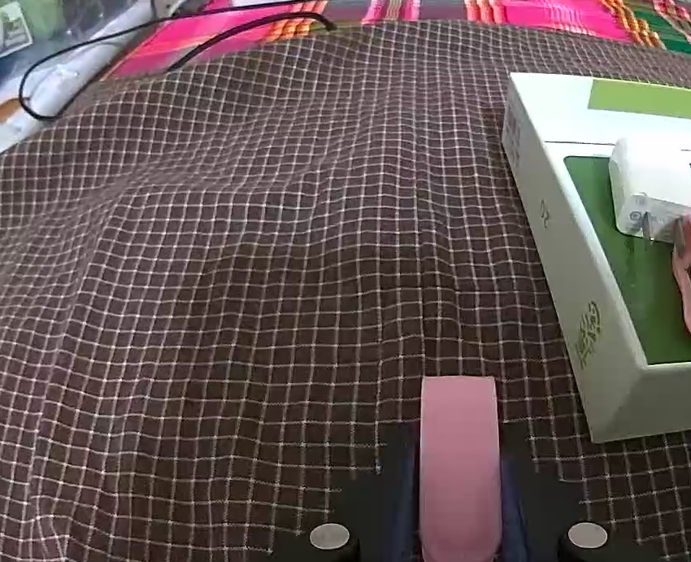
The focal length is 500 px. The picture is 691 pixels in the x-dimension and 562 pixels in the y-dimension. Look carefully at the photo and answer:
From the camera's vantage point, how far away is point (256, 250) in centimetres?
17.8

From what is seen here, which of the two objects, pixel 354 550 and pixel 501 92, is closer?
pixel 354 550

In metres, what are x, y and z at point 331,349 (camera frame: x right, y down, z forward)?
(-0.004, 0.020, 0.146)

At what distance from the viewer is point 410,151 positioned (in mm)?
202

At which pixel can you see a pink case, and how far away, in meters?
(458, 474), 0.099 meters

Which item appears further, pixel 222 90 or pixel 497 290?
pixel 222 90

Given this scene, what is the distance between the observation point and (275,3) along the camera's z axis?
1.219 feet

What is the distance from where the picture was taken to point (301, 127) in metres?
0.23

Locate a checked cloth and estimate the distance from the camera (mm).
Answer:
(168,263), 178 mm

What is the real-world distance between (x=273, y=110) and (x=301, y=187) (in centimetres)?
7.1

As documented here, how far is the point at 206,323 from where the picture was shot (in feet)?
0.52

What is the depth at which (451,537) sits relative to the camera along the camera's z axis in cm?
9.3

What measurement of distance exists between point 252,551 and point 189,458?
0.03m

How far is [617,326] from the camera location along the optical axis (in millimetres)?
98

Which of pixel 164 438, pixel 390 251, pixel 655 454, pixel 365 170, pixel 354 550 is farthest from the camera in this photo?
pixel 365 170

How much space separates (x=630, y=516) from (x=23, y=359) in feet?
0.66

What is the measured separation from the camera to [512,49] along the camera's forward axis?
27.0 centimetres

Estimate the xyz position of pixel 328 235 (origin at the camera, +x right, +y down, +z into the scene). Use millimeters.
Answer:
(-6, -16, 178)

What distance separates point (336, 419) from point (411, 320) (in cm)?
3.7
